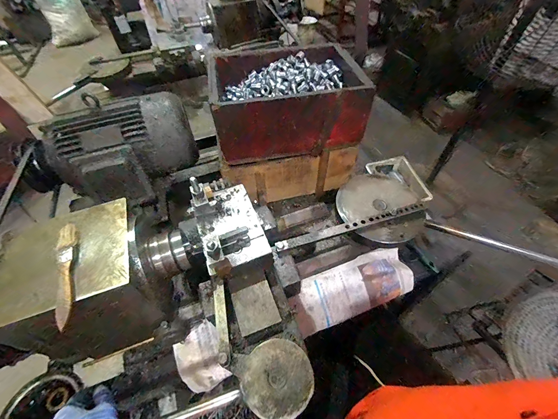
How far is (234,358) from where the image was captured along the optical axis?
15.71 inches

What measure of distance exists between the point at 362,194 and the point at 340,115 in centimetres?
18.5

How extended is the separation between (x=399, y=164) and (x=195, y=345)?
0.737 meters

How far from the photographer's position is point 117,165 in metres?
0.559

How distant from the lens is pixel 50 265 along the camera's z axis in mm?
366

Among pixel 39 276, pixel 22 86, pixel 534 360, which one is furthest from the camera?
pixel 22 86

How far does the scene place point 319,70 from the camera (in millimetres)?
665

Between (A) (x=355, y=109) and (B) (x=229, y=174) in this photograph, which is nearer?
(A) (x=355, y=109)

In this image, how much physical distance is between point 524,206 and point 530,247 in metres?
0.245

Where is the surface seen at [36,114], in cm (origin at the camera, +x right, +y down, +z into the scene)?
(-66.6, -26.0, 73.7)

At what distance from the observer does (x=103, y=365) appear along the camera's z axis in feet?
1.740

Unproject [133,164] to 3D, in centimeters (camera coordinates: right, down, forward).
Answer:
(-31.3, -9.7, 58.1)

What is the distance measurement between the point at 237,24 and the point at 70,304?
1161 mm

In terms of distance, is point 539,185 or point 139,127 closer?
point 139,127

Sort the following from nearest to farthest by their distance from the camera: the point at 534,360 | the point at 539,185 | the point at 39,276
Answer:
the point at 39,276 < the point at 534,360 < the point at 539,185

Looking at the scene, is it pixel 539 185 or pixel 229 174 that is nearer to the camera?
pixel 229 174

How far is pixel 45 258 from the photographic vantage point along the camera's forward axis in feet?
1.224

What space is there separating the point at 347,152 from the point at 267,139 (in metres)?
0.229

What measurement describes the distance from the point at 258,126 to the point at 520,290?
76.2 centimetres

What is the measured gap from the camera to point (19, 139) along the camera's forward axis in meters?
0.736

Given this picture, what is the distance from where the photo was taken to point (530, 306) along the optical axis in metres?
0.652

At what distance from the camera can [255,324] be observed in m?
0.436

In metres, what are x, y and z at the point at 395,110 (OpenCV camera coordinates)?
(0.922, -0.780, 2.122)
